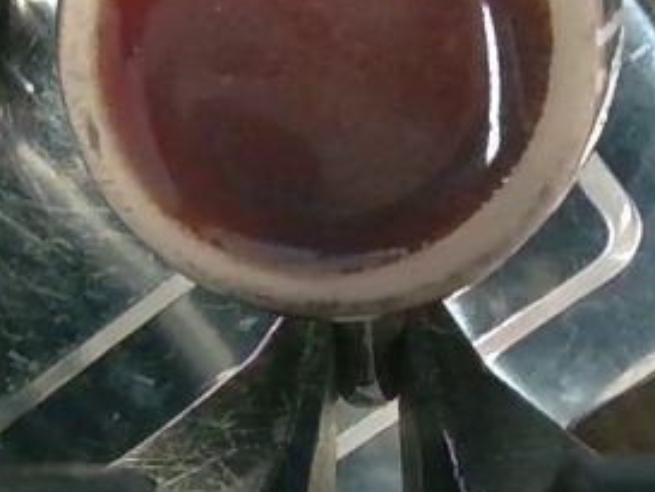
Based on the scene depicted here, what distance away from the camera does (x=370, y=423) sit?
7.06 inches

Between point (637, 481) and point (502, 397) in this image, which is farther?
point (502, 397)

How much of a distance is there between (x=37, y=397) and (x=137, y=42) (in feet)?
0.413

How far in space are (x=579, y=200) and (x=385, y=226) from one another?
0.092 meters

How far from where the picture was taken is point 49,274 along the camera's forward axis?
6.90 inches

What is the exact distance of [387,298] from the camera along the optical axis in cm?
8.0

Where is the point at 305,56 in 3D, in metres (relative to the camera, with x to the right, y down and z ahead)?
(-0.002, -0.015, 0.073)

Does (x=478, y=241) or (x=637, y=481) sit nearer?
(x=637, y=481)

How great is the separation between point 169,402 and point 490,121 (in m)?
0.123

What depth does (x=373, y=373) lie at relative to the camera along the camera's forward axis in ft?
0.423

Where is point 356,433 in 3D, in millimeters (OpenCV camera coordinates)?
(6, 35, 180)

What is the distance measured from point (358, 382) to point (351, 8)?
69 millimetres

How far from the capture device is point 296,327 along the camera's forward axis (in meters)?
0.124

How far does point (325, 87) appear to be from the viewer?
0.073m

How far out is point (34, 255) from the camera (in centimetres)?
17.4

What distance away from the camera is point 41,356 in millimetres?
181

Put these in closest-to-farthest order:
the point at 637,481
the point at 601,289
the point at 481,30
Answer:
the point at 637,481
the point at 481,30
the point at 601,289
